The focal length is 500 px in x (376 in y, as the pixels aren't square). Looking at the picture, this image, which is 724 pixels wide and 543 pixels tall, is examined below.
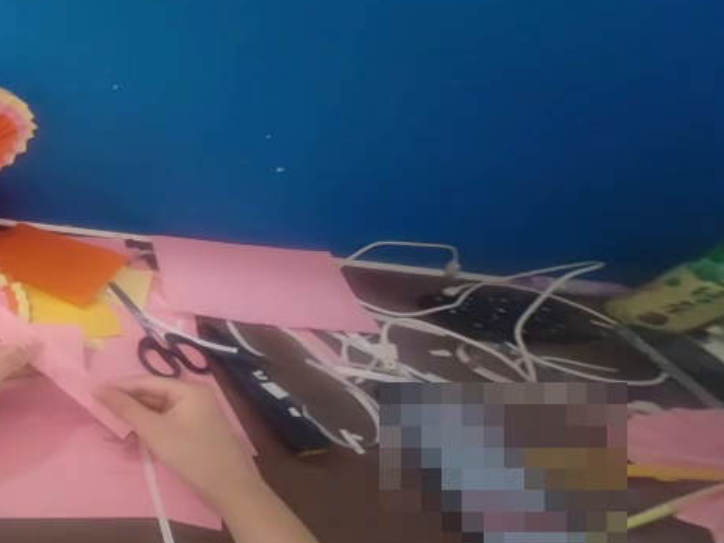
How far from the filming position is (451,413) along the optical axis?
1.840 feet

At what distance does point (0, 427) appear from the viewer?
1.029ft

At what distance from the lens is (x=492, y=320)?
2.341 ft

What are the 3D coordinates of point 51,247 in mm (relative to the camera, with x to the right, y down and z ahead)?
(-274, -27, 489)

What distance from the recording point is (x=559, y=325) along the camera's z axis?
76.4cm

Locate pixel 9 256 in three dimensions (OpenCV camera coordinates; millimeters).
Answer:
(-300, -13, 444)

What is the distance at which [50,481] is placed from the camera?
0.313 metres

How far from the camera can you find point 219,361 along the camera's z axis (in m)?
0.482

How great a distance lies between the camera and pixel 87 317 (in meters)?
0.441

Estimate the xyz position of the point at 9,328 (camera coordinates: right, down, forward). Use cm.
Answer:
(-20.6, 6.1, 30.7)

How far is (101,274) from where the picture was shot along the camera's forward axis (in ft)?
1.626

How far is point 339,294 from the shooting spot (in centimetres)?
64.7
